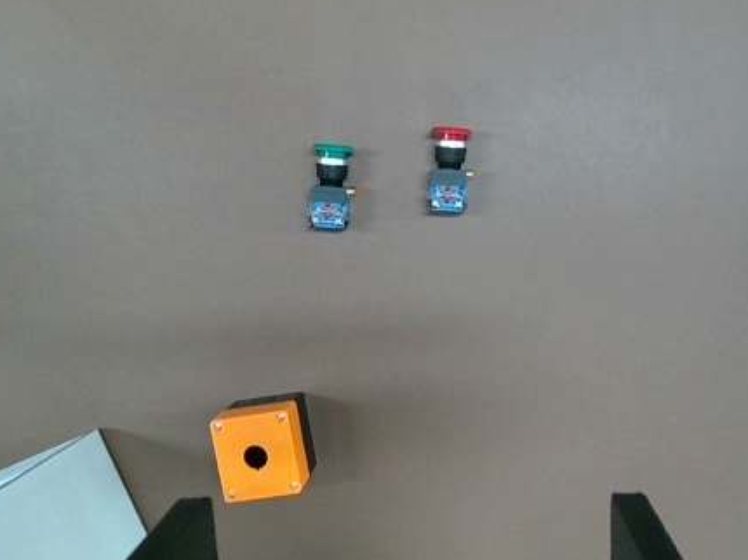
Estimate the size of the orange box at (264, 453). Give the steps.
Actual size ≈ 9.1 cm
Edge pixels: (255, 398), (272, 496)
Size in the image = √((272 − 255)² + (496 − 398)²) = 99 px
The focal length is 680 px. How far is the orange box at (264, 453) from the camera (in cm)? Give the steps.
Depth = focal length × actual size / size in the image = 680 × 9.1 / 99 = 62.5 cm
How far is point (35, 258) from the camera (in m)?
0.656
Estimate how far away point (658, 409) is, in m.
0.657
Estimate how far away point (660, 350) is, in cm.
65.2
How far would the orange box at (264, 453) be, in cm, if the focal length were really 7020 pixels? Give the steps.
Depth = focal length × actual size / size in the image = 7020 × 9.1 / 99 = 645.3 cm
